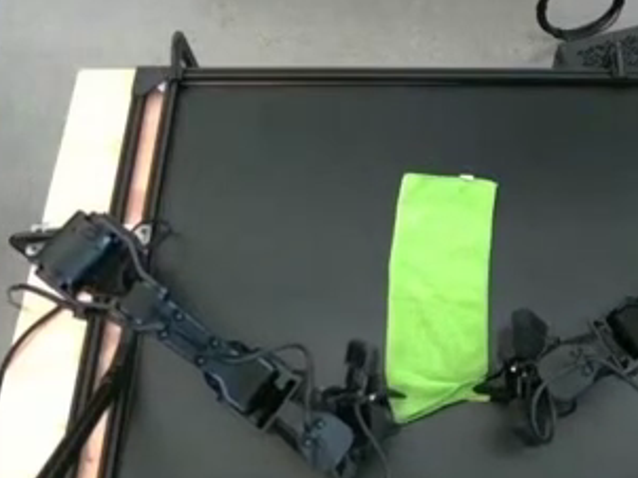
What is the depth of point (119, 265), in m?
0.904
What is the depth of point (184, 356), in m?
0.716
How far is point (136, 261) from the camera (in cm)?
68.1
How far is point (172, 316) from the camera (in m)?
0.695
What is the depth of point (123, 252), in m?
0.909
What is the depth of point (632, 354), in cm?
81.7
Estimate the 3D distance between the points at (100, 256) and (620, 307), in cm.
59.1
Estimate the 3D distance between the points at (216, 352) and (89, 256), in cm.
17.2
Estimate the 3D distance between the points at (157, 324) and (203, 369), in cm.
8.5
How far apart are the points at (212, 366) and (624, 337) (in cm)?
48.7
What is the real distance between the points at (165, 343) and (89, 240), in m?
0.131
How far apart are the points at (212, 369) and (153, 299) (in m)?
0.121
